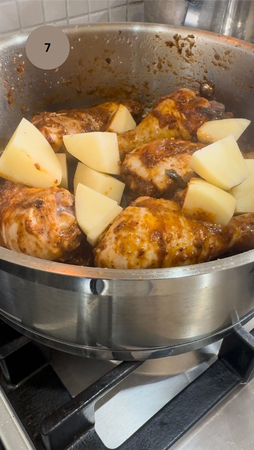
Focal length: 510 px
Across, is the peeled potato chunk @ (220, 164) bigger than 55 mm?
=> No
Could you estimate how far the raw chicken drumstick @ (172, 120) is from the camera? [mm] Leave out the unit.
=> 498
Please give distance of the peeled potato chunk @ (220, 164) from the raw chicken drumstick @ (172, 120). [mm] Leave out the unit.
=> 98
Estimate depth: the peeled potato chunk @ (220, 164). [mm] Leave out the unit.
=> 422
